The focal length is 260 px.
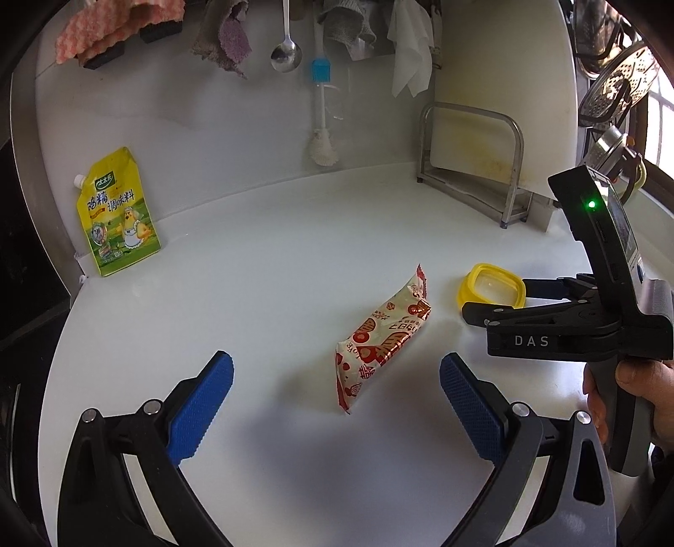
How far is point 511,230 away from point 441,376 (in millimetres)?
327

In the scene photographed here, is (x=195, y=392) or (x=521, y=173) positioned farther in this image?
(x=521, y=173)

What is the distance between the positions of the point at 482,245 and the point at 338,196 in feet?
0.800

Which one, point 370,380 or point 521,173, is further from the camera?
point 521,173

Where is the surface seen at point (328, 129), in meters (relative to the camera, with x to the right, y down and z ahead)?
(-0.014, -0.244, 0.363)

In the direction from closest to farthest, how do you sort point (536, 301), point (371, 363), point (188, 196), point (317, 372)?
point (371, 363) → point (317, 372) → point (536, 301) → point (188, 196)

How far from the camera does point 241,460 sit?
12.3 centimetres

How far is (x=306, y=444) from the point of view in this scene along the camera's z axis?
13.4cm

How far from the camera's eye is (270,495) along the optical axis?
10.7 centimetres

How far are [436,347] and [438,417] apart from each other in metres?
0.058

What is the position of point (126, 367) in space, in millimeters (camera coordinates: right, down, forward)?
(-197, 81, 171)

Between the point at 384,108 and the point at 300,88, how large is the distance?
0.153 meters

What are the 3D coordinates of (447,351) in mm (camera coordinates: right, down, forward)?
(85, 54, 180)

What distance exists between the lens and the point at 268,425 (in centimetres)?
14.4

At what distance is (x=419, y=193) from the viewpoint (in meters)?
0.423

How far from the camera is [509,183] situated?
0.291 meters

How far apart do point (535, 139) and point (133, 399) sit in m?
0.522

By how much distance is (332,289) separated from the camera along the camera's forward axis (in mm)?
242

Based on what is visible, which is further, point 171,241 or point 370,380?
point 171,241

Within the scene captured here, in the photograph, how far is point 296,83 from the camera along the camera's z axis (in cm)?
29.6

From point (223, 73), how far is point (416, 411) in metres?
0.441

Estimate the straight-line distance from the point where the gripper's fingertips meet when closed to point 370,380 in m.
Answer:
0.055

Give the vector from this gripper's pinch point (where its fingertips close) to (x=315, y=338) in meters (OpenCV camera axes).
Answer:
(-0.017, 0.010, 0.068)

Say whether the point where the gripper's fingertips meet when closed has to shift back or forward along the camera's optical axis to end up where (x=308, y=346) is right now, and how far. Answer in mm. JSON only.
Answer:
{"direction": "forward", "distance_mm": 63}

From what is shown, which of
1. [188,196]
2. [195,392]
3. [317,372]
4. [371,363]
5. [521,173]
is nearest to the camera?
[195,392]

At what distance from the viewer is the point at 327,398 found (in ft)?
0.522

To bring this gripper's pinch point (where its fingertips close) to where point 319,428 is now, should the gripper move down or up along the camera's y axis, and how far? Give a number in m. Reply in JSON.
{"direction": "down", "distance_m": 0.057}
